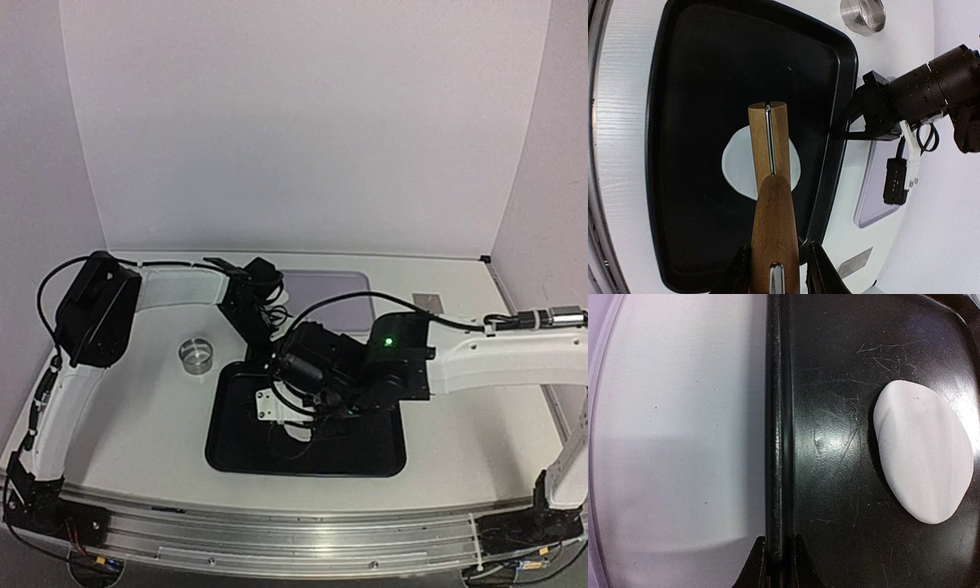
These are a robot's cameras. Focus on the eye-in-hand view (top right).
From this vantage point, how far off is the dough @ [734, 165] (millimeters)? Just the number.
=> 223
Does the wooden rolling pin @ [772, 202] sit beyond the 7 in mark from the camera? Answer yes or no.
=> No.
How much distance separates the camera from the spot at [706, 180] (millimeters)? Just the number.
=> 211
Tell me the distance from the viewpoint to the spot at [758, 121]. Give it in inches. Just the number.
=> 5.9
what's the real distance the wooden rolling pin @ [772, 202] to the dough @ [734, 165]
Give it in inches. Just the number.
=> 4.7
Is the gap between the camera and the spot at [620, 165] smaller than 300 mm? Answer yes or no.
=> Yes.
